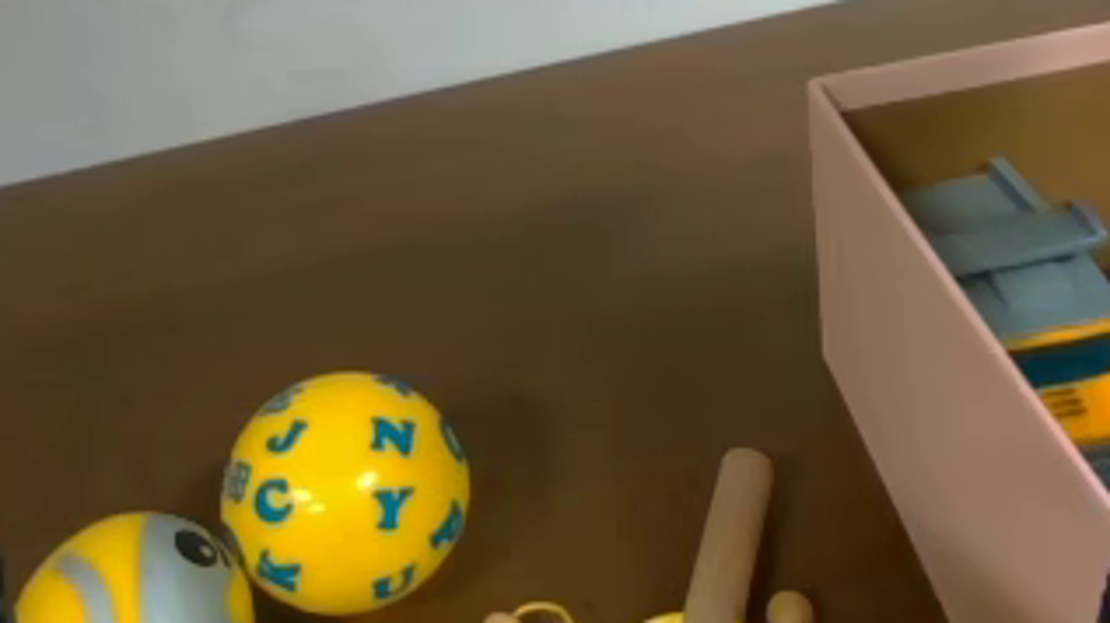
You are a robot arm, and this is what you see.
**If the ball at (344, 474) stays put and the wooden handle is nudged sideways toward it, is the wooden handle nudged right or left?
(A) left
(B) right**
(A)

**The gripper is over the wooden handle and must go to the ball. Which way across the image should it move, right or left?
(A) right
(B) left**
(B)

